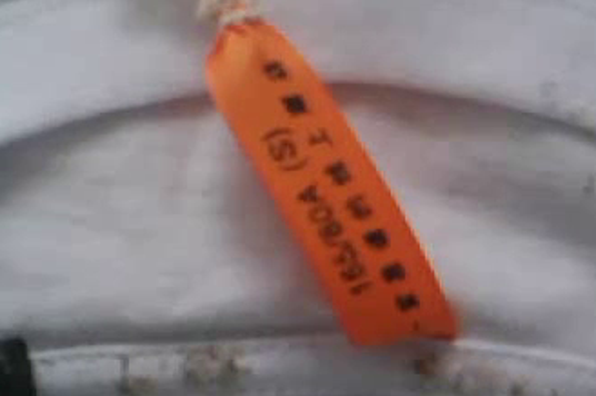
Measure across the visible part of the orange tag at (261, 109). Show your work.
Actual size ≈ 1.2 cm
Endpoints: (230, 130), (316, 73)
Size in pixels = √((316 - 230)² + (130 - 73)²) = 103 px
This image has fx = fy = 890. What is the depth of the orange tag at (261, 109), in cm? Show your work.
Distance = focal length · actual size / size in pixels = 890 · 1.2 / 103 = 10.4 cm
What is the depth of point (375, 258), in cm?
10.4
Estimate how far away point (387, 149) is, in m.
0.113
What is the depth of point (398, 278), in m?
0.105
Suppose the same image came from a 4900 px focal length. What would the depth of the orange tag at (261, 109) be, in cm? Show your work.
Distance = focal length · actual size / size in pixels = 4900 · 1.2 / 103 = 57.1 cm
